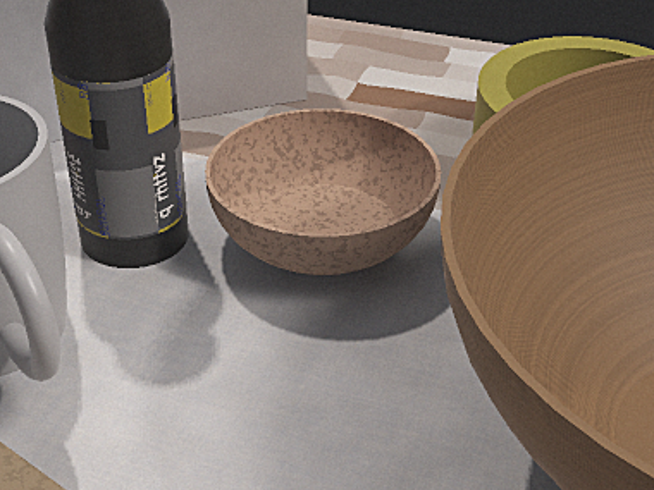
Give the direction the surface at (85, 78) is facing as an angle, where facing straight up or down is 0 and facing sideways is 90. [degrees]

about 89 degrees

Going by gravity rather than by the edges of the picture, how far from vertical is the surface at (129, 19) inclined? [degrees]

about 20 degrees

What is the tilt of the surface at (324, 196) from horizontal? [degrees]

about 0 degrees

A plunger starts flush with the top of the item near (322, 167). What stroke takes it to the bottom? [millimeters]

about 29 mm

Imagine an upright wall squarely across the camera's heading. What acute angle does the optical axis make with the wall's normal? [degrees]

about 36 degrees

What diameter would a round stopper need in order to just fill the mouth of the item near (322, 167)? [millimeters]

about 93 mm

